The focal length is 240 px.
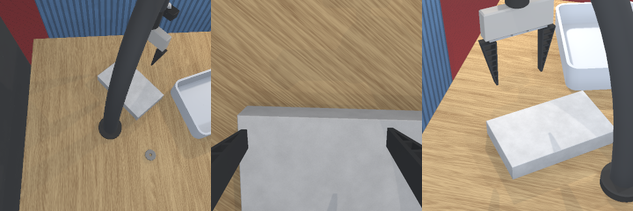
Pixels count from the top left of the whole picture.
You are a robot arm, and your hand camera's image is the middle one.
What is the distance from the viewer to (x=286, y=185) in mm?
279

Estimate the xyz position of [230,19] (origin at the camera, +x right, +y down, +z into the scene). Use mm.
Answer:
(-94, -95, 266)

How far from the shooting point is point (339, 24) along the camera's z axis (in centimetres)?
26.6

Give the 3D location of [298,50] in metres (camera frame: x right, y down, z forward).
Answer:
(-0.021, -0.063, 0.274)

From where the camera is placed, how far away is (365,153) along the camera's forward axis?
0.876 ft

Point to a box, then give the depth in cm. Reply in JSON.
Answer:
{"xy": [335, 169], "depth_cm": 27.3}

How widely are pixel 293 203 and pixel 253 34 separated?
0.197m

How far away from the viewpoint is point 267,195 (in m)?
0.283

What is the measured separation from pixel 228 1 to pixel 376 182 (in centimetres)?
25.9

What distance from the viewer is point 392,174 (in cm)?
27.4

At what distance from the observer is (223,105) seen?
294mm

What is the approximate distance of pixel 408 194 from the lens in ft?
0.920

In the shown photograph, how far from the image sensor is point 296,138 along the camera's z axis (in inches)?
10.36
